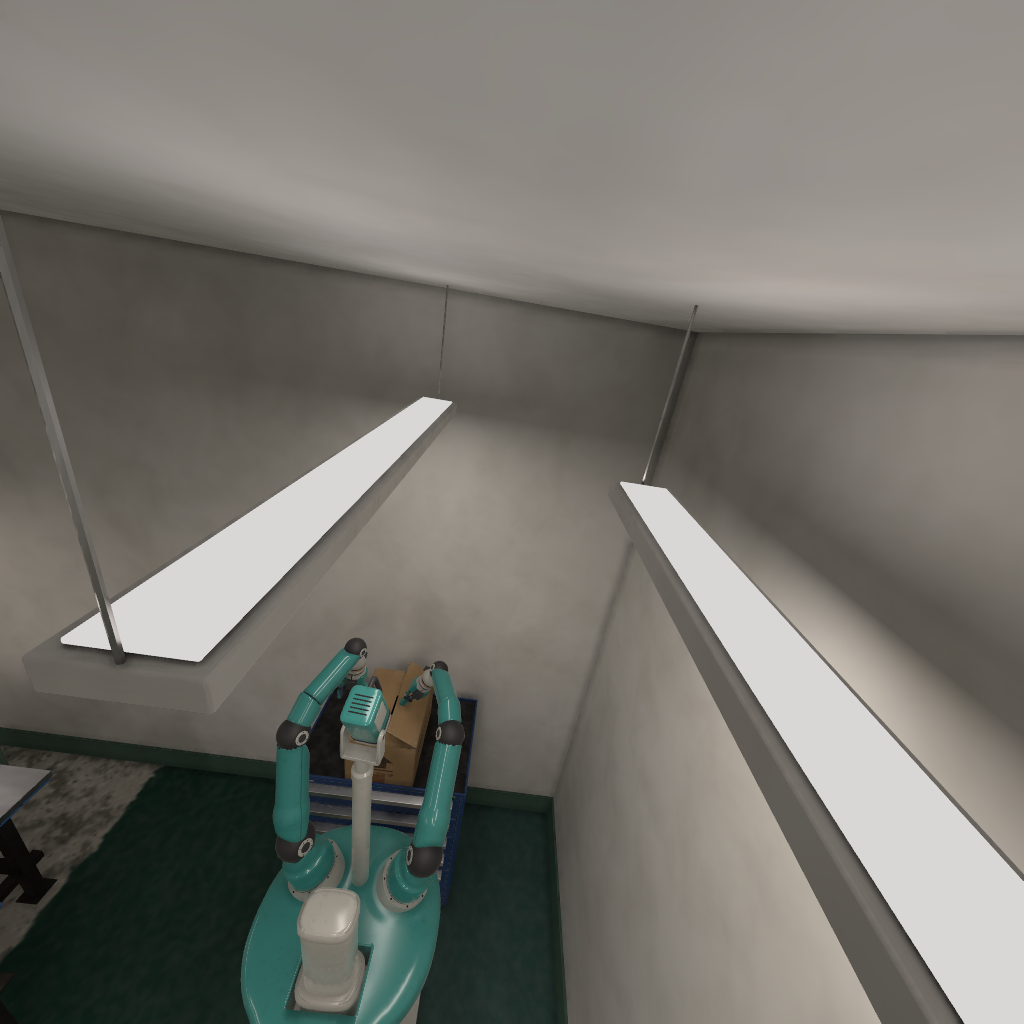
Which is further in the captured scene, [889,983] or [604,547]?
[604,547]

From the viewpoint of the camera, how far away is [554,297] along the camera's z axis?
1069 millimetres

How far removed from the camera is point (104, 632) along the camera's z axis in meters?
0.311

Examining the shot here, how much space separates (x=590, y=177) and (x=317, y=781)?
2099 millimetres

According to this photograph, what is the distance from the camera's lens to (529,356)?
1.481 m

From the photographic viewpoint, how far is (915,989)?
0.664 feet

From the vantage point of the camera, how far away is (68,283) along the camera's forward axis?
4.665ft

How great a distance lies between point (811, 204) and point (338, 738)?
2198 millimetres

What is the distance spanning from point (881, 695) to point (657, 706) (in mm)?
786

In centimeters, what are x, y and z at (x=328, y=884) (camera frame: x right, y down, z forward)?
(-56.6, 114.9, 127.8)

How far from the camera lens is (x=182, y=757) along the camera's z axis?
2378 mm

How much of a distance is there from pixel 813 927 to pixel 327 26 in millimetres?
1123

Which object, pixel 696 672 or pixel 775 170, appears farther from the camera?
pixel 696 672

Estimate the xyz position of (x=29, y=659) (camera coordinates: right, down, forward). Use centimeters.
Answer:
(-33.8, 10.3, 29.0)

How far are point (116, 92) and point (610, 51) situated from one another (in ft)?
0.995

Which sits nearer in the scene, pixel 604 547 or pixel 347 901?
pixel 347 901

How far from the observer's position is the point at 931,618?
1.828ft

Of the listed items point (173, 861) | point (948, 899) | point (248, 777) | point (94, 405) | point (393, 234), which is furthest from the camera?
point (248, 777)

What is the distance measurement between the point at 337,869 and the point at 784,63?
184.9 centimetres

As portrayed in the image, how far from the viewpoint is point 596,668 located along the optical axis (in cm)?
200.4

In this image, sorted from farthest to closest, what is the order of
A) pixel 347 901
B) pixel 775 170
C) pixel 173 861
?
pixel 173 861 → pixel 347 901 → pixel 775 170

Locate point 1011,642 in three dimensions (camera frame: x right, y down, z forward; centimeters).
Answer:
(56.7, 14.8, 47.0)

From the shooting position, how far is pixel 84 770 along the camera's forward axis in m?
2.322
